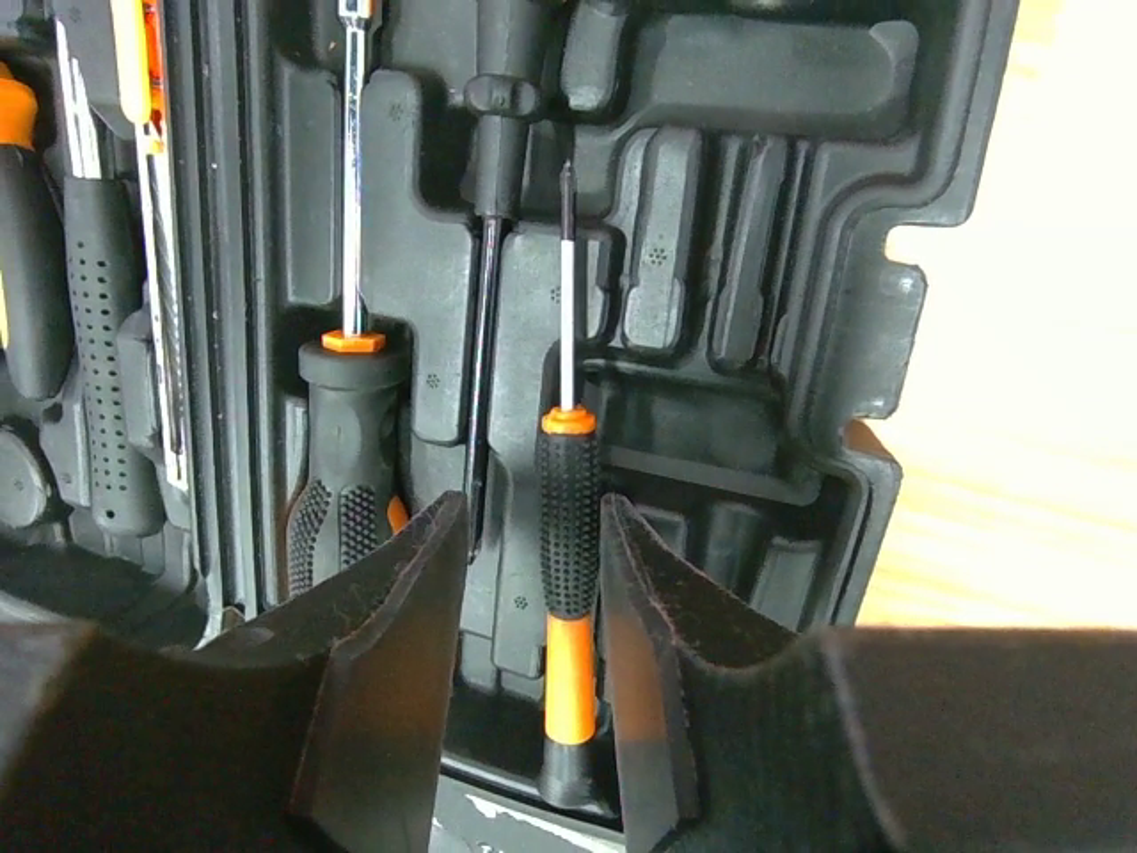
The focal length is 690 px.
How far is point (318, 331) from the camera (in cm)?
16.8
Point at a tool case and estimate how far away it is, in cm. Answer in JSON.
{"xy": [755, 141], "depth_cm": 12.3}
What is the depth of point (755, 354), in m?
0.133
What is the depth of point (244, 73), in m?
0.148
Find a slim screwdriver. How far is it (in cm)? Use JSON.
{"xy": [565, 439], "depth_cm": 14.1}
